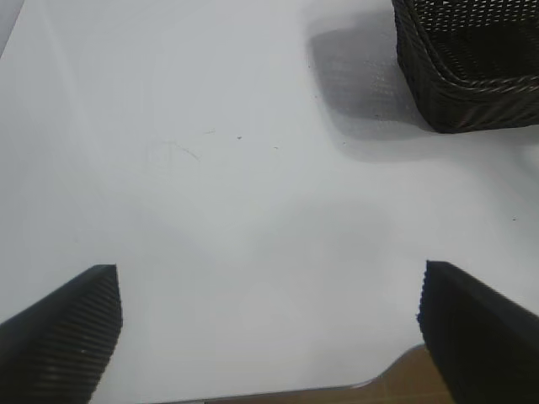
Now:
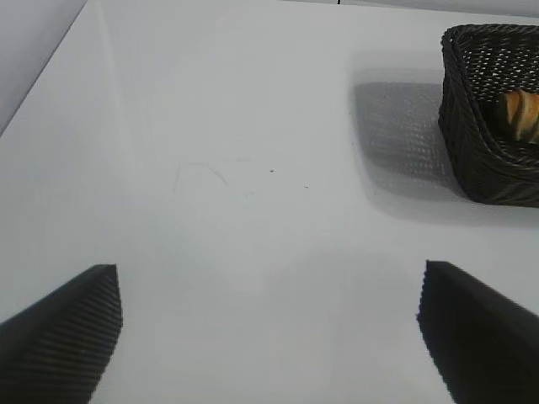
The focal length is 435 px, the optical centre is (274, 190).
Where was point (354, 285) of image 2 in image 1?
[335, 233]
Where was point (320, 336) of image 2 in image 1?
[308, 286]
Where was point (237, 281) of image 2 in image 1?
[221, 249]
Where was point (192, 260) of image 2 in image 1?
[175, 237]
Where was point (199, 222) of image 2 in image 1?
[176, 200]
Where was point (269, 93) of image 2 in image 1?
[225, 60]
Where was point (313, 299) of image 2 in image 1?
[297, 253]
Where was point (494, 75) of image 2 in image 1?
[445, 3]
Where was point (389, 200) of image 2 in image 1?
[358, 146]
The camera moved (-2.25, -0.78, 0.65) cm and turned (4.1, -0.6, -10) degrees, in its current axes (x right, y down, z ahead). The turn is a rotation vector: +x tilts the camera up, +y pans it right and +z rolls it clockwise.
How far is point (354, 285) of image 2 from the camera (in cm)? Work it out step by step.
Same point in image 1: (335, 233)
Lens distortion: small
Without the rotation = (335, 233) rotated by (-4.1, 0.6, 10) degrees = (329, 275)
Disparity in x = 329 − 354 = -25 px
Pixels from centre = 329 − 274 = 55 px
Depth = (focal length × move right − pixels from centre × move ahead) ÷ disparity = (435 × (-2.25) − 55 × 0.65) ÷ (-25) = (-978.75 − 35.75) ÷ (-25) = -1014.5 ÷ (-25) = 40.6 cm
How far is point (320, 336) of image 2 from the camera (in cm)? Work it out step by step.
Same point in image 1: (308, 286)
Lens distortion: small
Without the rotation = (308, 286) rotated by (-4.1, 0.6, 10) degrees = (293, 324)
Disparity in x = 293 − 320 = -27 px
Pixels from centre = 293 − 274 = 19 px
Depth = (focal length × move right − pixels from centre × move ahead) ÷ disparity = (435 × (-2.25) − 19 × 0.65) ÷ (-27) = (-978.75 − 12.35) ÷ (-27) = -991.1 ÷ (-27) = 36.7 cm
